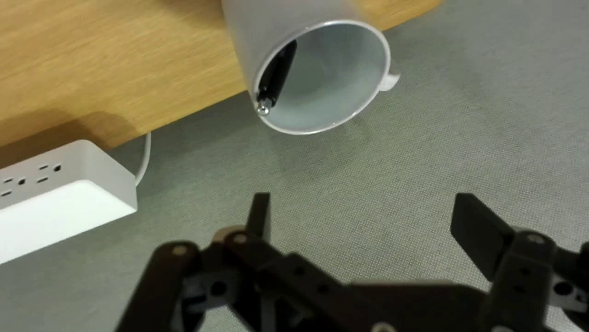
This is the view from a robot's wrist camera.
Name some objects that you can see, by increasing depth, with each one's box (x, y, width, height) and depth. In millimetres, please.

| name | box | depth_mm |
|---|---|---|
| black pen | [257, 40, 40, 76] | 201 |
| white mug | [222, 0, 178, 135] | 245 |
| white power strip | [0, 140, 137, 124] | 273 |

